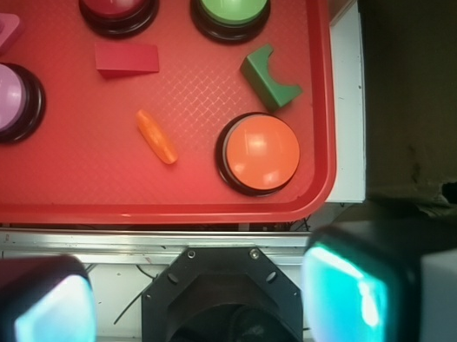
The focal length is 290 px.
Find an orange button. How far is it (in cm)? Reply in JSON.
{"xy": [261, 147], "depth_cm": 26.8}
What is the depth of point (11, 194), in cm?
28.8
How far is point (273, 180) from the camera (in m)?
0.270
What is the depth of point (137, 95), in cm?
29.5
